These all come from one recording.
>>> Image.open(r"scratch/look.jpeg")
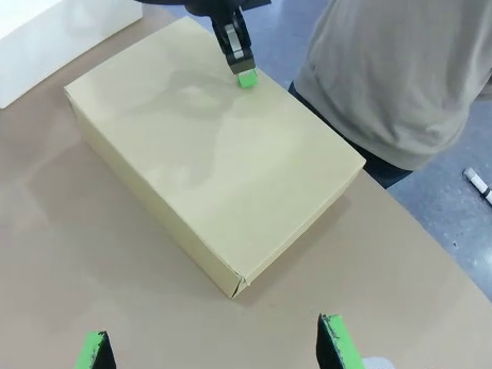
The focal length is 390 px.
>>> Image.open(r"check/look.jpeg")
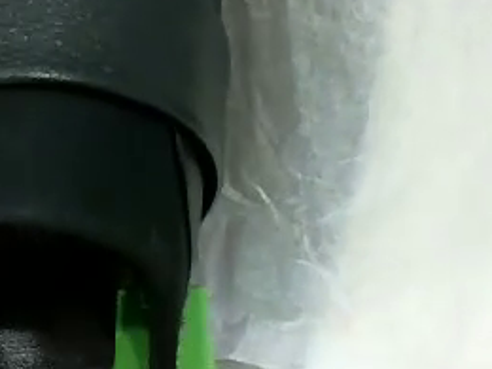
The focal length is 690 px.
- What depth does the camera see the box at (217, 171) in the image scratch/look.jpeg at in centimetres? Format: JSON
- {"answer_cm": 43.3}
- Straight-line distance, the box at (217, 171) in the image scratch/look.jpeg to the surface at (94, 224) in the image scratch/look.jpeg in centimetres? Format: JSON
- {"answer_cm": 20.6}
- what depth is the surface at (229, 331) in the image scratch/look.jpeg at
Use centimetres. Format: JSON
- {"answer_cm": 46.7}
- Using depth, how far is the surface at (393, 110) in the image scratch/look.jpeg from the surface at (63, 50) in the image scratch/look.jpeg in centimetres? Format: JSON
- {"answer_cm": 58.0}
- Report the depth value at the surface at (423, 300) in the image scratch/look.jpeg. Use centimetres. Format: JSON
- {"answer_cm": 51.3}
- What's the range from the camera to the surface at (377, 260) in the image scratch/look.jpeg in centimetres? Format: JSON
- {"answer_cm": 53.4}
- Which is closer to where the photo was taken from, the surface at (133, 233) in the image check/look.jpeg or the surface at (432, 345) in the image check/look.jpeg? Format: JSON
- {"answer": "surface at (133, 233) in the image check/look.jpeg"}
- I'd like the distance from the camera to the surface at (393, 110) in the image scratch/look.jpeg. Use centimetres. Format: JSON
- {"answer_cm": 63.0}
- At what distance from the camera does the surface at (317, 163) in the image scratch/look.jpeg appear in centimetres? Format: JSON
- {"answer_cm": 45.3}
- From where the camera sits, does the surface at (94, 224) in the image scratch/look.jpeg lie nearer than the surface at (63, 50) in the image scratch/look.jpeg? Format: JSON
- {"answer": true}
